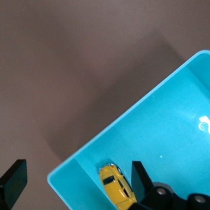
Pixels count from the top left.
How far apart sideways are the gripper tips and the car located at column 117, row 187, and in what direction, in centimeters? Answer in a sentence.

To line the gripper up with the car located at column 117, row 187, it needs to move 6.1 cm to the right.

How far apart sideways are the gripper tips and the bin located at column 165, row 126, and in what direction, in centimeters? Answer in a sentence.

To line the gripper up with the bin located at column 165, row 126, it needs to move 14.9 cm to the right.

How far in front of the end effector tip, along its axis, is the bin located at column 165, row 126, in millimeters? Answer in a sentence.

The remaining forward travel before the fingers are even with the bin located at column 165, row 126 is 171 mm.

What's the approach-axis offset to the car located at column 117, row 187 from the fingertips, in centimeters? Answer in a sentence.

In the pointing direction, the distance still to close between the jaws and the car located at column 117, row 187 is 16.5 cm.

